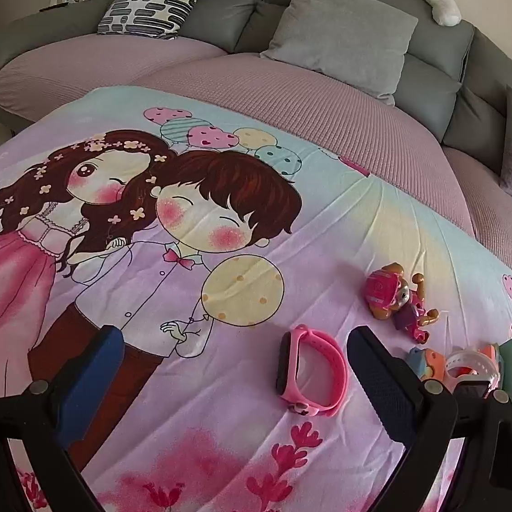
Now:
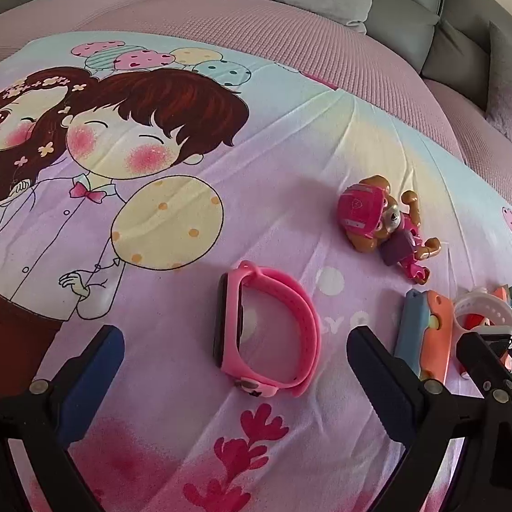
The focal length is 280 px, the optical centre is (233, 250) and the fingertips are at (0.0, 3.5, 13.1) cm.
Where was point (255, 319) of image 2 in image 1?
[304, 364]
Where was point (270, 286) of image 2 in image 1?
[316, 342]
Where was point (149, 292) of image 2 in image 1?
[231, 341]
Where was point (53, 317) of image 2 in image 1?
[155, 353]
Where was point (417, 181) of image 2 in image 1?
[427, 260]
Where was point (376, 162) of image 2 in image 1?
[396, 246]
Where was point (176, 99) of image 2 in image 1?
[245, 184]
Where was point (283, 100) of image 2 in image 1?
[327, 189]
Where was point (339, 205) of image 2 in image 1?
[366, 285]
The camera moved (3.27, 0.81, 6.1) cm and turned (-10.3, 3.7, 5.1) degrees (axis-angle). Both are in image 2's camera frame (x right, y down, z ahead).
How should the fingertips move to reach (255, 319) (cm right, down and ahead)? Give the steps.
In image 1: (304, 364)
Lens distortion: too large to triangulate
Depth by eye ≈ 13.7 cm
Right of the camera = (x − centre x) × depth / focal length = (255 − 233) × 13.7 / 280 = 1.1 cm
Down from the camera = (y − centre y) × depth / focal length = (319 − 250) × 13.7 / 280 = 3.4 cm
From the fingertips = (right, down, depth) − fingertips = (1.1, 3.4, 13.7) − (0.0, 3.5, 13.1) = (1.1, -0.1, 0.6) cm
Between the fingers? maybe
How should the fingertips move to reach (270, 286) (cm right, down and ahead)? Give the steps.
In image 1: (316, 342)
Lens distortion: too large to triangulate
Depth by eye ≈ 13.8 cm
Right of the camera = (x − centre x) × depth / focal length = (270 − 233) × 13.8 / 280 = 1.8 cm
Down from the camera = (y − centre y) × depth / focal length = (286 − 250) × 13.8 / 280 = 1.8 cm
From the fingertips = (right, down, depth) − fingertips = (1.8, 1.8, 13.8) − (0.0, 3.5, 13.1) = (1.8, -1.7, 0.7) cm
Between the fingers? maybe
